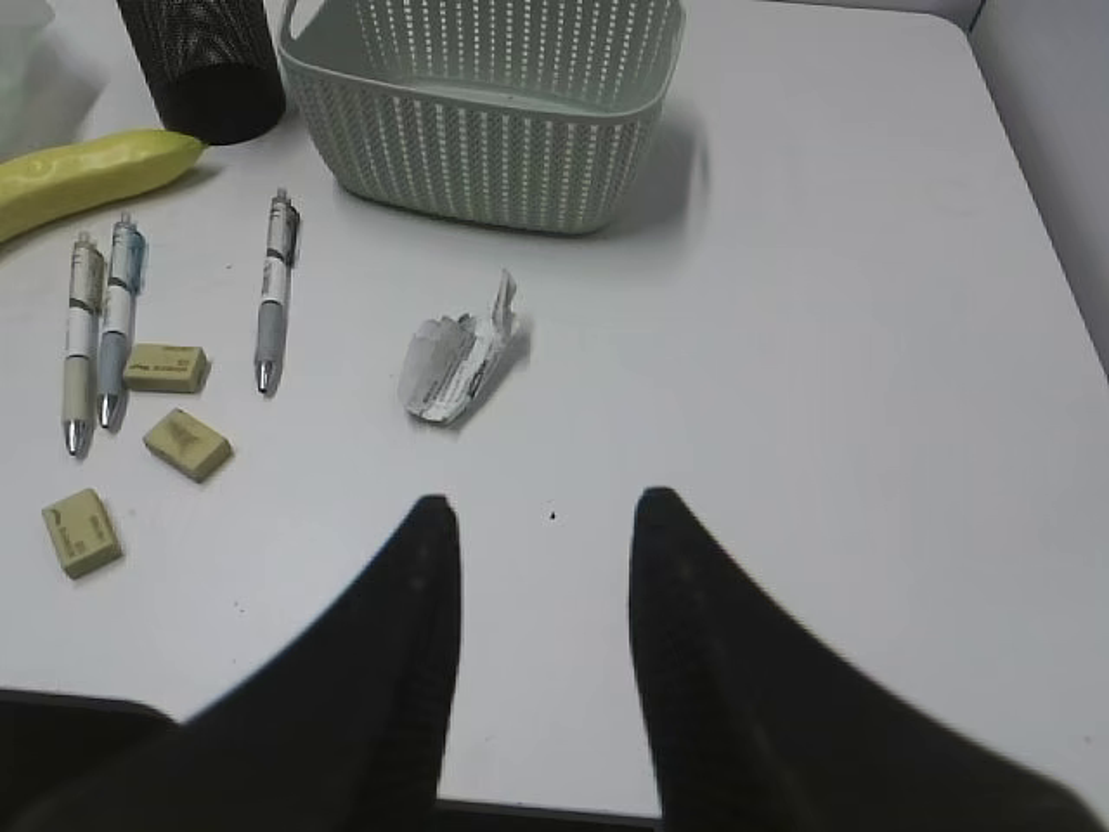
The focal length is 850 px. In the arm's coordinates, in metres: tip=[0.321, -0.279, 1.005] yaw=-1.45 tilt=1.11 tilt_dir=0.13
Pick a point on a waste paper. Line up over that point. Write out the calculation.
Waste paper: at (454, 363)
Going straight down, the gripper lands: below the image
Offset right in the image ≈ -0.041 m
Offset up in the image ≈ 0.207 m
Image right, in the arm's axes = (cos(yaw), sin(yaw)) = (cos(-1.45), sin(-1.45)) = (0.121, -0.993)
Image up, in the arm's axes = (-sin(yaw), cos(yaw)) = (0.993, 0.121)
Move = offset right · image right + offset up · image up = -0.041 · (0.121, -0.993) + 0.207 · (0.993, 0.121) = (0.201, 0.066) m
Target = tip + move = (0.321, -0.279) + (0.201, 0.066) = (0.522, -0.213) m
Length of the move = √(0.201² + 0.066²) = 0.212 m
Lined up before the move (within 0.02 m)? 0.212 ≥ 0.02, so no
